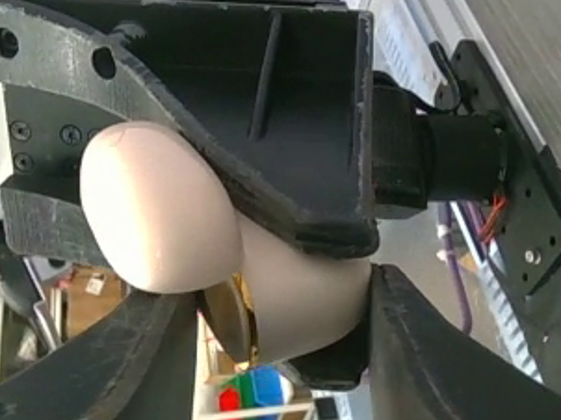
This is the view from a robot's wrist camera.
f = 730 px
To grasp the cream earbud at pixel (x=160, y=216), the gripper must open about 2.4 cm.
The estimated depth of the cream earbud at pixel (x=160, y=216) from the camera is 11.6 cm.
